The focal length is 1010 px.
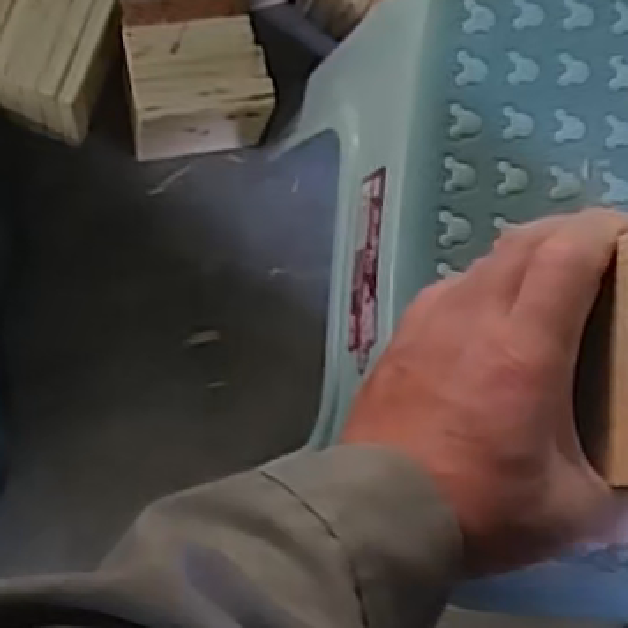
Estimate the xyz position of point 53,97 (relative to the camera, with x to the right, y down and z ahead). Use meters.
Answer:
(-0.164, -0.135, 0.641)

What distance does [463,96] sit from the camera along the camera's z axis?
0.457 metres

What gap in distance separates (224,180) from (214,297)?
8.6 cm

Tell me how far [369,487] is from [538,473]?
6.5cm

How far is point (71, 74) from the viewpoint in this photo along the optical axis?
2.116 ft

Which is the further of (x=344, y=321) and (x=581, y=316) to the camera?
(x=344, y=321)

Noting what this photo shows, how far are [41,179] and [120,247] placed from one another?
7.1 centimetres

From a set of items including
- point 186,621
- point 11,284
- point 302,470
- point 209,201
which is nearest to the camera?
point 186,621

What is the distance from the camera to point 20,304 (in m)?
0.678

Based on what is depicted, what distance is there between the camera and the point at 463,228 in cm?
44.9

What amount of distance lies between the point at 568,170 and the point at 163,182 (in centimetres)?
35.8

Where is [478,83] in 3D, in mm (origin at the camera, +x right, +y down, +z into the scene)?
(73, -102, 459)

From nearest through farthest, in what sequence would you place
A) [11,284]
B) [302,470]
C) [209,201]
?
[302,470]
[11,284]
[209,201]

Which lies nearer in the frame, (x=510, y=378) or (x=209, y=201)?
(x=510, y=378)

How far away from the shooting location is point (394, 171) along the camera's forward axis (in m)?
0.456

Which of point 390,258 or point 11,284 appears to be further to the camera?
point 11,284

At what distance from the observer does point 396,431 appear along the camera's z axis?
0.378 m

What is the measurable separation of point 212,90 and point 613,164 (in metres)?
0.288

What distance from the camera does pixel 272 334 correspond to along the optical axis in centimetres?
75.1

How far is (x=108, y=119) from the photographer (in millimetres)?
726

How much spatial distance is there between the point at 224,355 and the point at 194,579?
47.4cm

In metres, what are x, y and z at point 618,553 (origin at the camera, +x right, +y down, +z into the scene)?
(0.135, 0.106, 0.442)

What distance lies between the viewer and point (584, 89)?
0.469m
